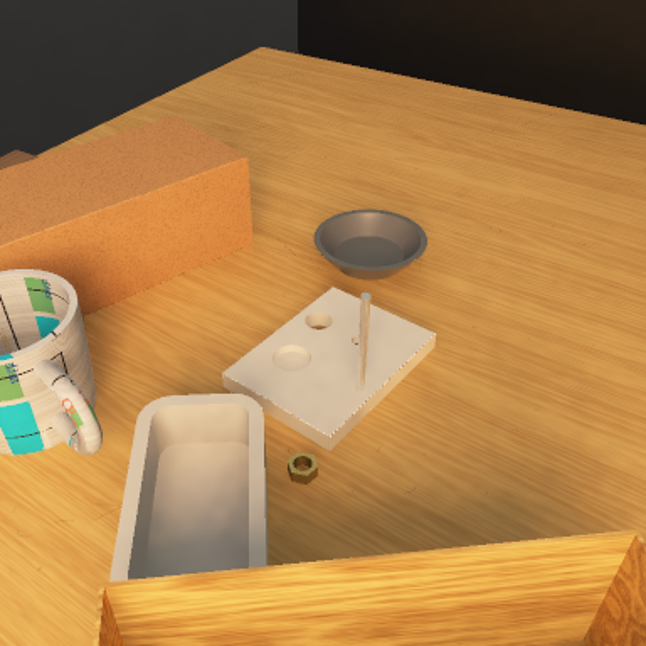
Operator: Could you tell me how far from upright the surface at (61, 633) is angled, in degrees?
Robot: 90
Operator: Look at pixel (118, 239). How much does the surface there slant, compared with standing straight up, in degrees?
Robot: 0
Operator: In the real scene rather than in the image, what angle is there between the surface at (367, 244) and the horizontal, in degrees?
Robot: 1
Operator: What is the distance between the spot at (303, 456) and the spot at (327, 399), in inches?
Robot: 1.4
